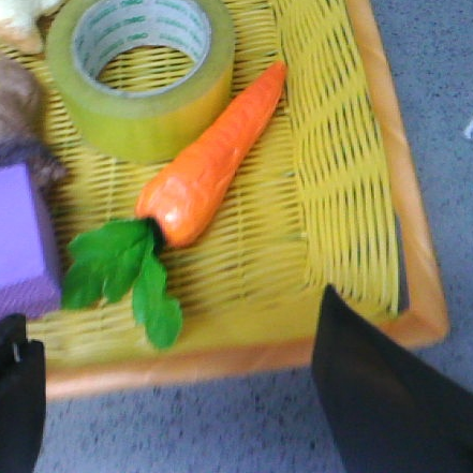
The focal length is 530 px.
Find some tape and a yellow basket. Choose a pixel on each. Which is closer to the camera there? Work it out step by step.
Tape: at (133, 9), depth ≈ 34.1 cm
Yellow basket: at (322, 193), depth ≈ 29.3 cm
Compare the depths: 29.3 < 34.1
Closer: yellow basket
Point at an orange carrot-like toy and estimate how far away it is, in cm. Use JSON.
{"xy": [115, 255], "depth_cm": 28.1}
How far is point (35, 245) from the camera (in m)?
0.244
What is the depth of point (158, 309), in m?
0.248
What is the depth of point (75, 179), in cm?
33.0
